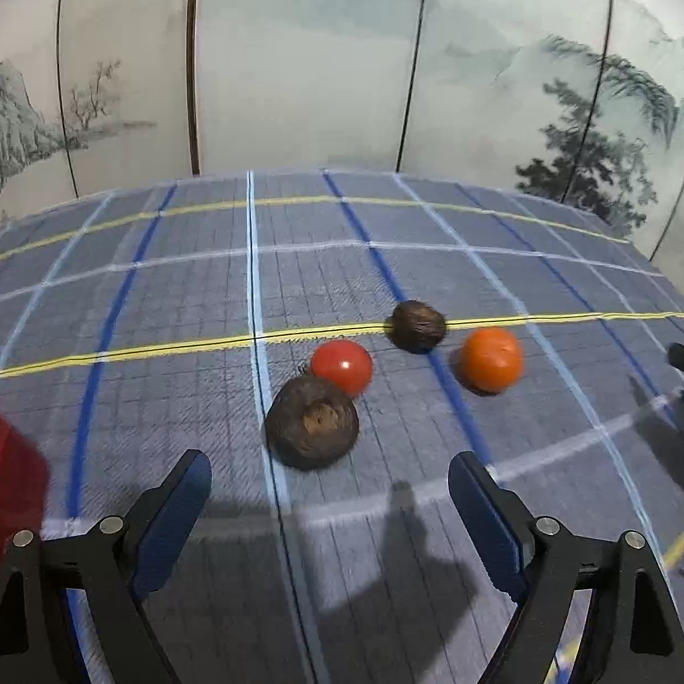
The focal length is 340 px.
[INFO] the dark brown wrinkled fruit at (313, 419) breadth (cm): 4
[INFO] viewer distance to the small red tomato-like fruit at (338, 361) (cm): 17
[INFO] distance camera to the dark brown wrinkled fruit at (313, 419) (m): 0.14
